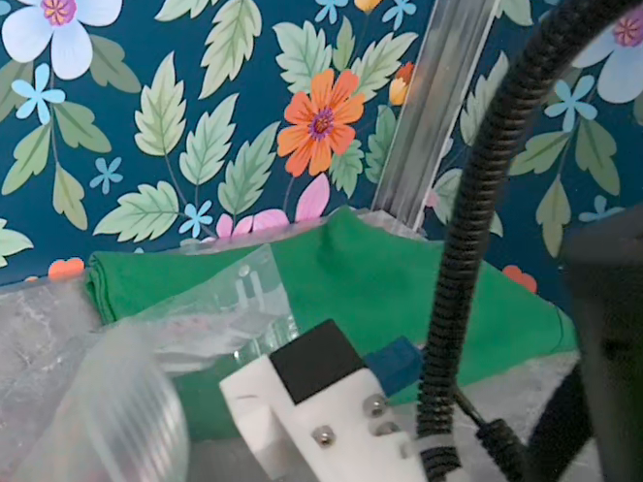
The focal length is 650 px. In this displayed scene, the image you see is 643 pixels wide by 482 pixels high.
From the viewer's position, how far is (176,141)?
20.33 inches

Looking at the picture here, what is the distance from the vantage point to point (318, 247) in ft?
1.743

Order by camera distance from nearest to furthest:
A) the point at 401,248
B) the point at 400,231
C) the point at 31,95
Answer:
the point at 31,95 → the point at 401,248 → the point at 400,231

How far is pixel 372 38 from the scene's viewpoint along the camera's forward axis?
59.5 cm

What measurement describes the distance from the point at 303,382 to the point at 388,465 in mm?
34

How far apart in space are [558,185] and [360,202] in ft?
0.501

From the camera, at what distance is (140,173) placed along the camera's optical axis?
50.6cm

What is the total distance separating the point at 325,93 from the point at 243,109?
76 millimetres

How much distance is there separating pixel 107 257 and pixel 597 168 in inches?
14.23

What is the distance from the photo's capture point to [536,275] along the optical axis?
0.631 m

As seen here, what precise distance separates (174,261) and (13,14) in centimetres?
19.4

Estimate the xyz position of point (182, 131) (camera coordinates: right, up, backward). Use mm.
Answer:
(-107, 80, -517)

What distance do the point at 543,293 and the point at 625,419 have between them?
527 mm

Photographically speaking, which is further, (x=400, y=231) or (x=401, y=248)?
(x=400, y=231)

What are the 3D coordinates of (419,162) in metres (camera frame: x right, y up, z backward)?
(0.075, 0.061, -0.668)

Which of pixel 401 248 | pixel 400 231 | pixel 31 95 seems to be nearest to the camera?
pixel 31 95

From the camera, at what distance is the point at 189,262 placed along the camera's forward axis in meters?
0.495

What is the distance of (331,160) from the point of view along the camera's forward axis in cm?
62.8

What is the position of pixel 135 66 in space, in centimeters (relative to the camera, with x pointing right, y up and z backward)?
(-13.1, 11.8, -47.0)

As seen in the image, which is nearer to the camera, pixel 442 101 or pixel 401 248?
pixel 401 248

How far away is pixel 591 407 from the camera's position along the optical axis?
0.125 meters

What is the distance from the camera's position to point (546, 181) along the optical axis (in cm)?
61.4
